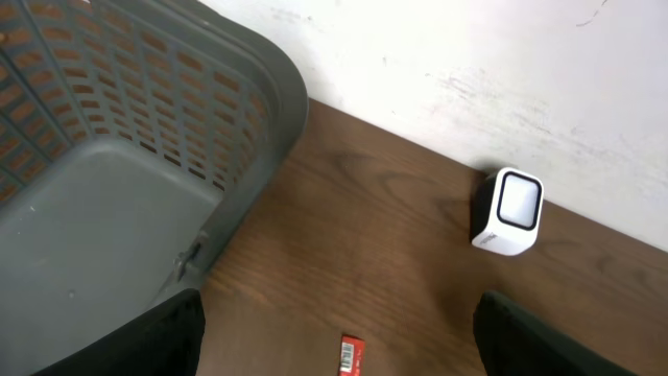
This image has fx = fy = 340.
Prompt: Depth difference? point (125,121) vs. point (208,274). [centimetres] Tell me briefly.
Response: 23.3 centimetres behind.

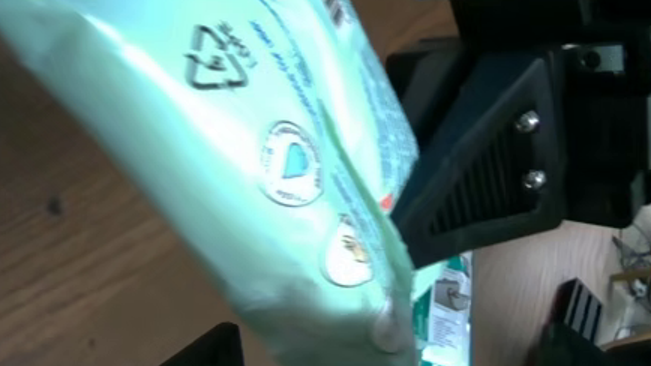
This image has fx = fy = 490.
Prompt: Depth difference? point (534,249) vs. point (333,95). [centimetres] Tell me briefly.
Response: 56.3 centimetres behind.

